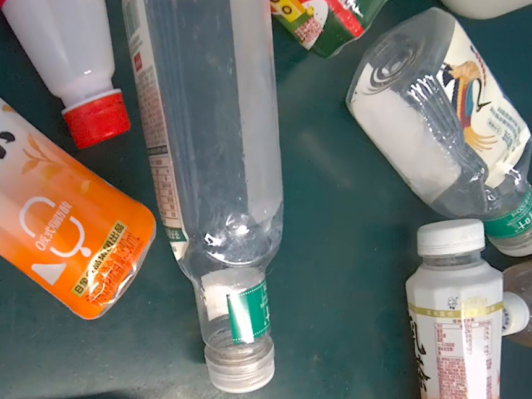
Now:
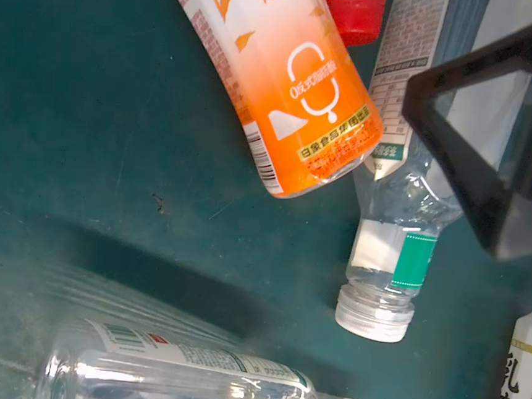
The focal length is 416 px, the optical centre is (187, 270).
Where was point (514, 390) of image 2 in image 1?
[422, 352]
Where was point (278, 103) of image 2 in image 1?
[33, 257]
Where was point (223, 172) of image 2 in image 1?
[43, 302]
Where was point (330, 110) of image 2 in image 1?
[81, 246]
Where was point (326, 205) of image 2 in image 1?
[159, 277]
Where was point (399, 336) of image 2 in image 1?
[269, 376]
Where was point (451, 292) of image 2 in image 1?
[331, 287]
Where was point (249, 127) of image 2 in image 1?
[29, 274]
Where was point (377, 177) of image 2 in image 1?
[177, 257]
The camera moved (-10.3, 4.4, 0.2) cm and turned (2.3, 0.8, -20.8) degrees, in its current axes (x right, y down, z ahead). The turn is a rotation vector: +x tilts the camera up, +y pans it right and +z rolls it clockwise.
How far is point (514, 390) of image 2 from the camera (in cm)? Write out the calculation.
Match in image 1: (422, 352)
Lens distortion: small, but non-square pixels can throw off triangulation
Depth by eye ~ 30.2 cm
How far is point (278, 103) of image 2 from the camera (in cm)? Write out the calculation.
Match in image 1: (33, 257)
Lens distortion: small, but non-square pixels can throw off triangulation
Depth by eye ~ 17.6 cm
